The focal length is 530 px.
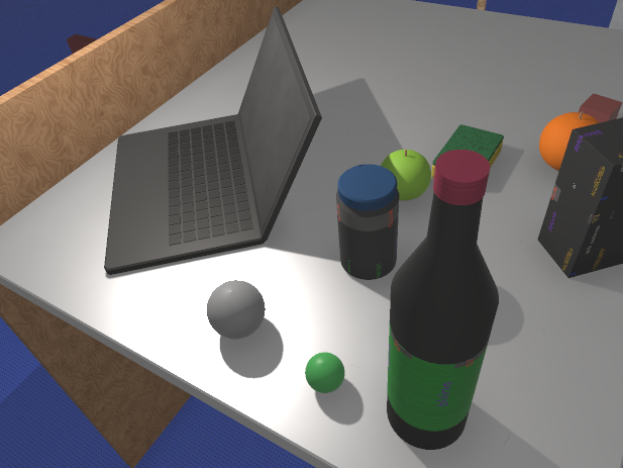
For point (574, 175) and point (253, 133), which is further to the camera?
point (253, 133)

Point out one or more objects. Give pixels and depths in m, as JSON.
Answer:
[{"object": "jar", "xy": [368, 220], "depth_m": 0.557}, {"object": "bottle", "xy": [441, 311], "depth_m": 0.349}, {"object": "ball", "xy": [324, 372], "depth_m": 0.510}, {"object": "laptop", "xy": [214, 169], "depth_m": 0.791}]

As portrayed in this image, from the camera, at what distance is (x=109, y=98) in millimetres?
857

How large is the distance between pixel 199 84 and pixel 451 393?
2.577ft

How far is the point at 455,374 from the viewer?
0.39 meters

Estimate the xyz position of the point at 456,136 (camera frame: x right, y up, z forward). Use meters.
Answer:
(0.211, 0.141, 0.769)

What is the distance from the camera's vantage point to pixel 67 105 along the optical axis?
2.606ft

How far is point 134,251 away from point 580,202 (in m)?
0.53

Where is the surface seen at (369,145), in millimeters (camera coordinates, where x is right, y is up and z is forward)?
(89, 138, 822)

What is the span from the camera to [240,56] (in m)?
1.07

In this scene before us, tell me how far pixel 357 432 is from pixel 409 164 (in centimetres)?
34.1

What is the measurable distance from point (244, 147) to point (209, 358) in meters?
0.37

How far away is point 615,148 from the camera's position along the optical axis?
0.51 metres

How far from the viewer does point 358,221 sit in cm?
56.1

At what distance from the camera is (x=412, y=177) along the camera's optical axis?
0.68m

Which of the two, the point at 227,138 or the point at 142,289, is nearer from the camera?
the point at 142,289

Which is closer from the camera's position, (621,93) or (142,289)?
(142,289)

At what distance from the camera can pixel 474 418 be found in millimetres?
504
